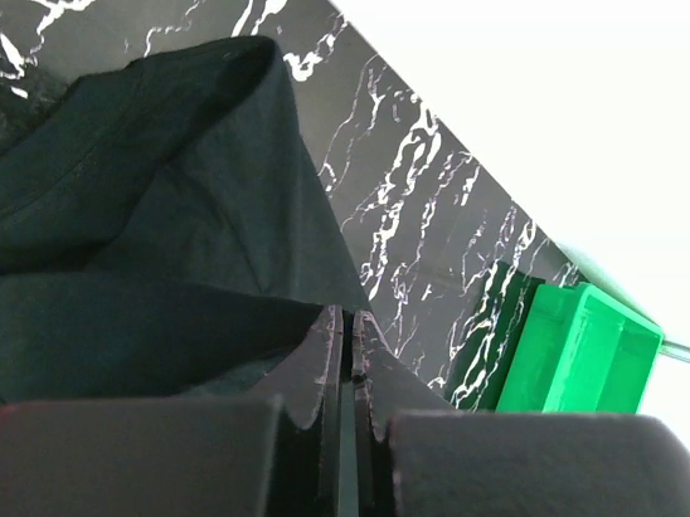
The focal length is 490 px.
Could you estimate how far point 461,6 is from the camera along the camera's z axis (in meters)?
0.263

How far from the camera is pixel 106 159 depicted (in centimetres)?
24.3

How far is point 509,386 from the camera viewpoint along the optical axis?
570mm

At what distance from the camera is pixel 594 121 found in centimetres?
30.8

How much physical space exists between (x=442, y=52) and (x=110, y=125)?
20.3 centimetres

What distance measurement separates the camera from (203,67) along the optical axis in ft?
0.854

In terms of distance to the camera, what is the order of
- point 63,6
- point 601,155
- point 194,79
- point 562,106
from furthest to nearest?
point 601,155 → point 562,106 → point 194,79 → point 63,6

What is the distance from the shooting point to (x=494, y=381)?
56.3cm

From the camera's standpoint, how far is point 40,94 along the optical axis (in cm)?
22.3

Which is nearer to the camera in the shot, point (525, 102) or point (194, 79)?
point (194, 79)

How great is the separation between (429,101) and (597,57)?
14.8 cm

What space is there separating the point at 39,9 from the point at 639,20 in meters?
0.267

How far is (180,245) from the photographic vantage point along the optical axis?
276 millimetres

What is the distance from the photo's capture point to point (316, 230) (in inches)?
13.44

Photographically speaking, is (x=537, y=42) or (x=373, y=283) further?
(x=373, y=283)

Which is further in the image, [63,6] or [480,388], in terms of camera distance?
[480,388]

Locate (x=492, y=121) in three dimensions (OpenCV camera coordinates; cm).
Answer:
(11.2, -10.4, 36.8)

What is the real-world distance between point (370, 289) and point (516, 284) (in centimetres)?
23.1

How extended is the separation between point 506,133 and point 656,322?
1.856 feet

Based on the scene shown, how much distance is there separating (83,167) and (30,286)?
6.0cm

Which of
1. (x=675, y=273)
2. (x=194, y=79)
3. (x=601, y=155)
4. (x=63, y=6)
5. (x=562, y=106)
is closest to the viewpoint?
(x=63, y=6)

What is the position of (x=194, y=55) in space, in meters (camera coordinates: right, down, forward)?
(-0.079, -0.107, 0.258)

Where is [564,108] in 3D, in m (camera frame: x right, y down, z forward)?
(0.142, -0.097, 0.311)
